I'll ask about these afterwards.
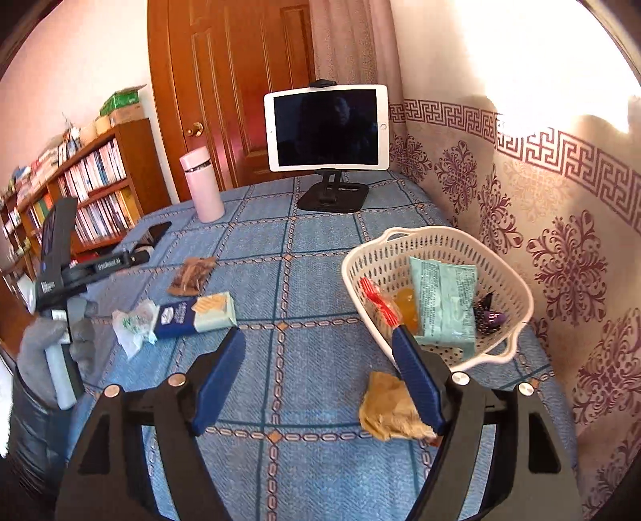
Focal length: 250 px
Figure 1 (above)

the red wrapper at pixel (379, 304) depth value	20.1 cm
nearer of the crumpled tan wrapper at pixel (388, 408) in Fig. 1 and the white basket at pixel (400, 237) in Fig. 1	the crumpled tan wrapper
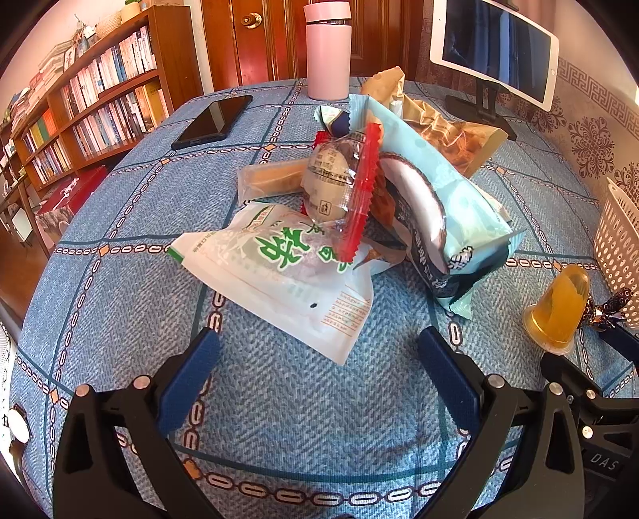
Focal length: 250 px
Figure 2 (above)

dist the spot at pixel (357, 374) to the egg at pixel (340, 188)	8.2 cm
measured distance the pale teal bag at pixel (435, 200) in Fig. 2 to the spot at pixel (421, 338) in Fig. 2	6.3 cm
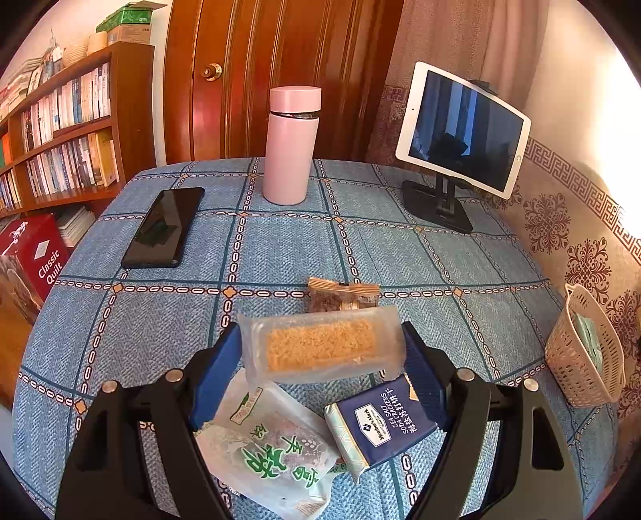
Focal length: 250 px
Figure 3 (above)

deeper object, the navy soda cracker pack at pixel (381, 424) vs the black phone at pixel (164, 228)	the black phone
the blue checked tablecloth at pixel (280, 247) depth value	27.1 cm
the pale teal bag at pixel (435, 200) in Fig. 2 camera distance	8.1 cm
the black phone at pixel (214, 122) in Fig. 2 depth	26.3 cm
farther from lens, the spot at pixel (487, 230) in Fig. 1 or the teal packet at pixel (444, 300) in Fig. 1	the spot at pixel (487, 230) in Fig. 1
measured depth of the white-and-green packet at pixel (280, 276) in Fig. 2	10.8 cm
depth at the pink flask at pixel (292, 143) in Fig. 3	27.8 cm
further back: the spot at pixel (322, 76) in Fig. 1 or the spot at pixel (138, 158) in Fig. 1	the spot at pixel (138, 158) in Fig. 1
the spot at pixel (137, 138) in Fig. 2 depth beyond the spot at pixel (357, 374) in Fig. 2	64.6 cm
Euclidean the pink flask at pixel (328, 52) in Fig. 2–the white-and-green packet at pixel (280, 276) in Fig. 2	32.5 cm
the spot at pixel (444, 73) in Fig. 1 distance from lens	29.7 cm
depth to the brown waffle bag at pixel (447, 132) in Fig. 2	11.3 cm
